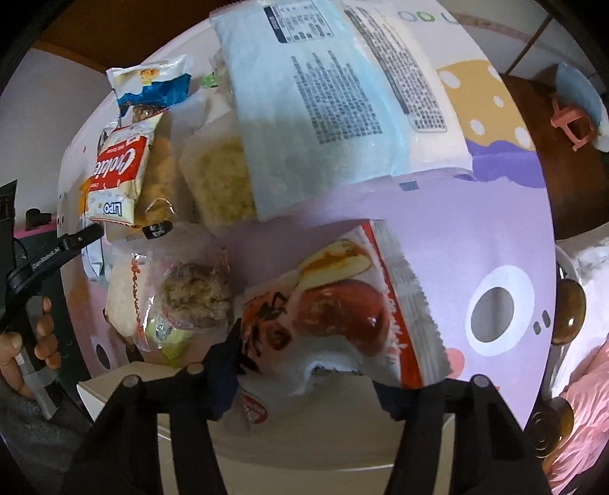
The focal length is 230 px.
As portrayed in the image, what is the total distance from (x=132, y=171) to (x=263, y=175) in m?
0.090

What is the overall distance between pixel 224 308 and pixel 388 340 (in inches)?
4.15

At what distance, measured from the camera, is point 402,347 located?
67 mm

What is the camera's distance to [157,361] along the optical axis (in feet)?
0.614

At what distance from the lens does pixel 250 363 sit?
9.0 centimetres

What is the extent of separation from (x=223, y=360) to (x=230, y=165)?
0.100m

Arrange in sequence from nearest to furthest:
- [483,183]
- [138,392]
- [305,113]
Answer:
[138,392], [305,113], [483,183]

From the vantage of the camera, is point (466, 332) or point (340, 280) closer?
point (340, 280)

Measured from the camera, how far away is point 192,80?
151 mm

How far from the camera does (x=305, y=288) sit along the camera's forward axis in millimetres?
91

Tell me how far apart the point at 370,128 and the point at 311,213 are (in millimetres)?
66

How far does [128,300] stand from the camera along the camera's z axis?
17.7 cm

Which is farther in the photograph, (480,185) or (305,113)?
(480,185)

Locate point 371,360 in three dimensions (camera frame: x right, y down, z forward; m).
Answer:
(0.022, 0.033, 0.071)

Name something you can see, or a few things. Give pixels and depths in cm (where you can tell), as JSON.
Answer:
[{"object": "large pale blue bag", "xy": [316, 107], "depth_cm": 8.4}, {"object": "white box", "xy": [305, 442]}]

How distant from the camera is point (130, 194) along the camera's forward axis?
0.105m

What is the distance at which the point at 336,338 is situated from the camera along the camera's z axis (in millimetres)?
79

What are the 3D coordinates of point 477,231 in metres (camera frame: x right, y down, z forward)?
(0.111, -0.020, 0.119)
